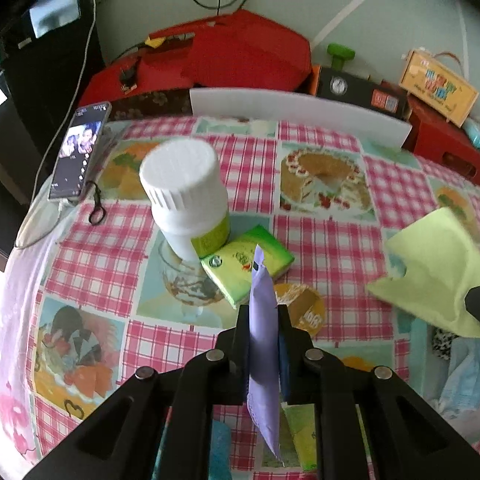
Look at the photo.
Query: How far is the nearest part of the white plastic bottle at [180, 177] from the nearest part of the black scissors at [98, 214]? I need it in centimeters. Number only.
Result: 11.4
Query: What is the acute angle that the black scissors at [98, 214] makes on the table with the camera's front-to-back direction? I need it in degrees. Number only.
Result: 31
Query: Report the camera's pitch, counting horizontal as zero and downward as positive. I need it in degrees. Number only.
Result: 62
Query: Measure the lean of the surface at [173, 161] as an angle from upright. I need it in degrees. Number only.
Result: 89
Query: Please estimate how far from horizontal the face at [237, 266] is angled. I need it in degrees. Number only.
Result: 4
